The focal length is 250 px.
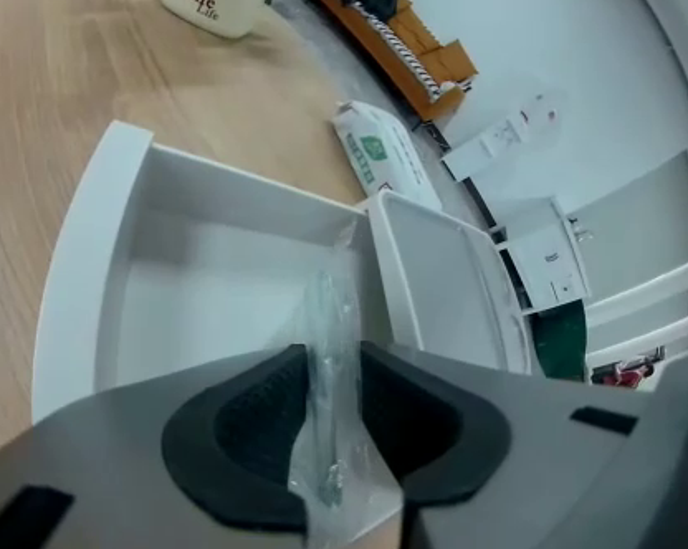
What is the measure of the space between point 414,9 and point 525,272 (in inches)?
123.33

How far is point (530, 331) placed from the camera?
2.906 meters

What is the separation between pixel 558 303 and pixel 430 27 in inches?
134.51

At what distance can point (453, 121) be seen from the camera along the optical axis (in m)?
2.322

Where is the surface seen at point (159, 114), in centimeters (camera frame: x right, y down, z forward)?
(-14.8, -12.2, 14.3)

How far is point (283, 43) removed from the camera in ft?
0.911

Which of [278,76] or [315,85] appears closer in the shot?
[278,76]

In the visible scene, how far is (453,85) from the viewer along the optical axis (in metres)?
1.873

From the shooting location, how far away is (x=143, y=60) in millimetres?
133

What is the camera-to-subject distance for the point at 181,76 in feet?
0.520

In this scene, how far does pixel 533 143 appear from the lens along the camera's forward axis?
2031 mm

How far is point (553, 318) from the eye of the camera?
2796 millimetres

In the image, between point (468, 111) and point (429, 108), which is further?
point (468, 111)

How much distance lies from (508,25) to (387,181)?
3.007 metres

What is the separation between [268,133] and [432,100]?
2164 millimetres

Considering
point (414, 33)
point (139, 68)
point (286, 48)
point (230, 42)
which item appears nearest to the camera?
point (139, 68)

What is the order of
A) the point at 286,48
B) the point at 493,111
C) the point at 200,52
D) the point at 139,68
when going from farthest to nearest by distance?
1. the point at 493,111
2. the point at 286,48
3. the point at 200,52
4. the point at 139,68

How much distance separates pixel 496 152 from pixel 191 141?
8.973 feet

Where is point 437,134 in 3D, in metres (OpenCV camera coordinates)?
(1.097, -1.562, 2.472)

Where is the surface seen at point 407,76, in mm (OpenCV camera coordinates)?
(573, -1658, 1683)

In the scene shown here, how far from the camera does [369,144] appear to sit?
10.51 inches

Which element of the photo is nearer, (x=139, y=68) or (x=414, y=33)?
(x=139, y=68)

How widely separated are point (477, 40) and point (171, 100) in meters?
3.070
